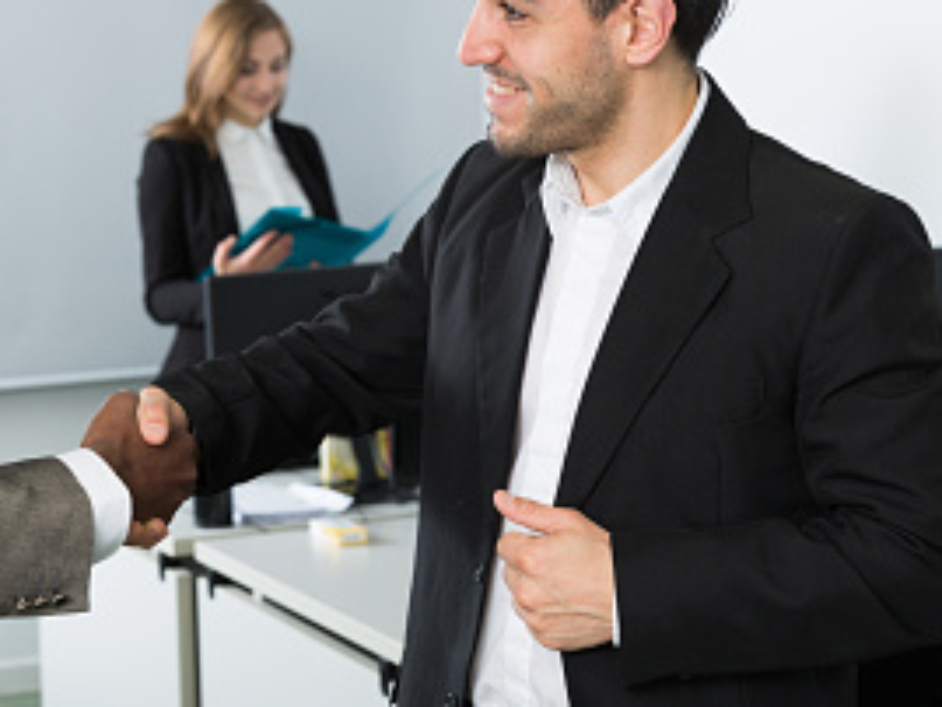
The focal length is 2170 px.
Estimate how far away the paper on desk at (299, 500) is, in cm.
416.4
